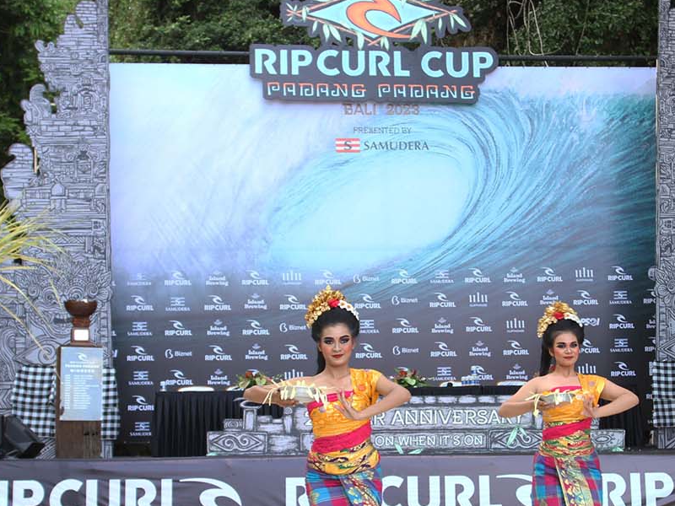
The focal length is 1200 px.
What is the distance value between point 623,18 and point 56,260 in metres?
6.75

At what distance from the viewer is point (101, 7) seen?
11.2 meters

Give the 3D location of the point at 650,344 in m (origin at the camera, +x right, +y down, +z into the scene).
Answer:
(3.01, 0.88, 11.39)

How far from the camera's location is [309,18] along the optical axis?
11.2 m

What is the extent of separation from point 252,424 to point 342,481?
13.8 feet

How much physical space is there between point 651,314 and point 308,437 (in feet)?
13.1

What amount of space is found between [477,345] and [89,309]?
381cm

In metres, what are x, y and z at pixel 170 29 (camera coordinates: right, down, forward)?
(-2.29, -3.07, 16.70)

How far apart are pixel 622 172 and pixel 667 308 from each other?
1.47 m

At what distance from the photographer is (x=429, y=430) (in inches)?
367

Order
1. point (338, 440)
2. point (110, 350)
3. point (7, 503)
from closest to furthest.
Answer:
point (338, 440) → point (7, 503) → point (110, 350)

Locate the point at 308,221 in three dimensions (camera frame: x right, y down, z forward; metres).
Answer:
(-0.27, -0.30, 11.40)

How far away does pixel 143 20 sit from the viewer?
57.6 ft

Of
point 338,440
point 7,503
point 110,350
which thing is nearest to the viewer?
point 338,440

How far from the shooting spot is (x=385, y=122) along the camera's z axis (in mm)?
11428

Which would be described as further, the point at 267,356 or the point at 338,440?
the point at 267,356

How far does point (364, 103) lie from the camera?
1140 cm

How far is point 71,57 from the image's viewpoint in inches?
437

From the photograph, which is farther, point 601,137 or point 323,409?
point 601,137

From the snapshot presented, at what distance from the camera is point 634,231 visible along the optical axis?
11.5m

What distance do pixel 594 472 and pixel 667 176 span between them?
6126mm

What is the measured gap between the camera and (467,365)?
11395 millimetres

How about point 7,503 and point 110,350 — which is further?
point 110,350
